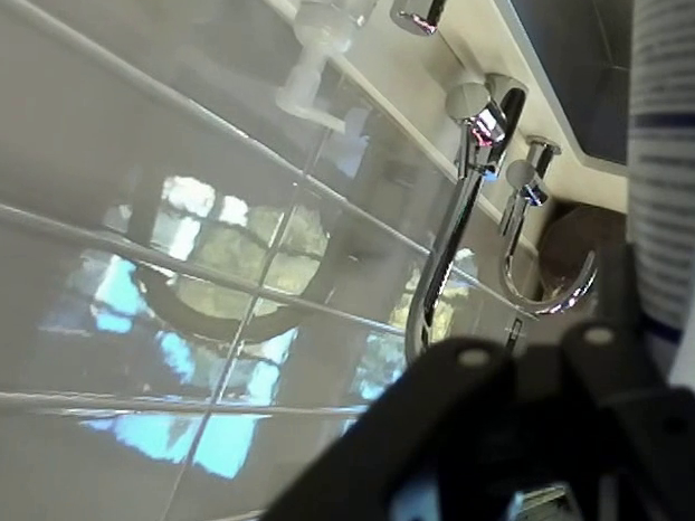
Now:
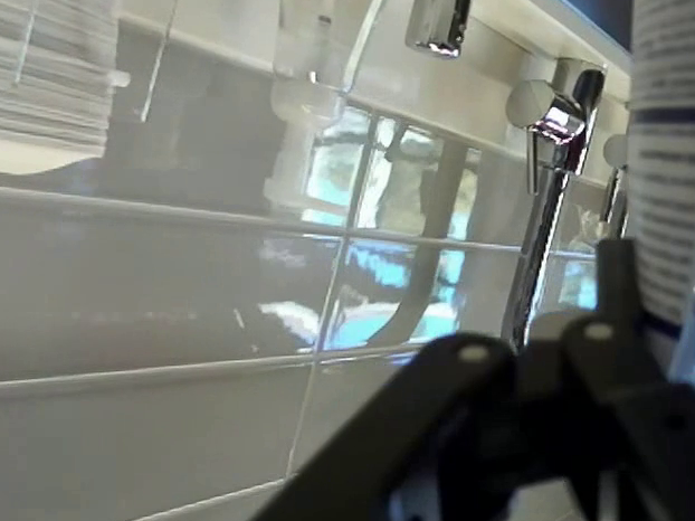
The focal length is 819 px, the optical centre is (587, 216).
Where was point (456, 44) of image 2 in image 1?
[434, 21]
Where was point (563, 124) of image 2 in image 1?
[490, 129]
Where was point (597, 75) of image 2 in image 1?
[520, 93]
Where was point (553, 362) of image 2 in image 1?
on the gripper
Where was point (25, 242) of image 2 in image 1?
[79, 88]
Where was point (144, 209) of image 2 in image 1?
[168, 95]
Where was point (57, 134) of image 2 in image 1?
out of view
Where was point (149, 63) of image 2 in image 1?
out of view
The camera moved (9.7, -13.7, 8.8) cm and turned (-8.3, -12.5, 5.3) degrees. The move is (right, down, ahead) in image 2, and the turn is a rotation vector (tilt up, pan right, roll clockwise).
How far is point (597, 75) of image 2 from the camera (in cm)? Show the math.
In image 1: (520, 93)
Lens distortion: small
Corrected for the turn = (520, 93) rotated by (8.3, 12.5, -5.3) degrees = (683, -34)
Shift in y = -34 - 75 = -109 px
Pixels from centre = -34 - 216 = -250 px
Depth = (focal length * move down - pixels from centre * move ahead) / shift = (819 * (-13.7) - (-250) * 8.8) / (-109) = (-11220.3 - (-2200)) / (-109) = -9020.3 / (-109) = 82.8 cm
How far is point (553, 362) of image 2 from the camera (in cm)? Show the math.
In image 1: it moves with the camera, so can't triangulate
Estimated depth ~ 12.7 cm
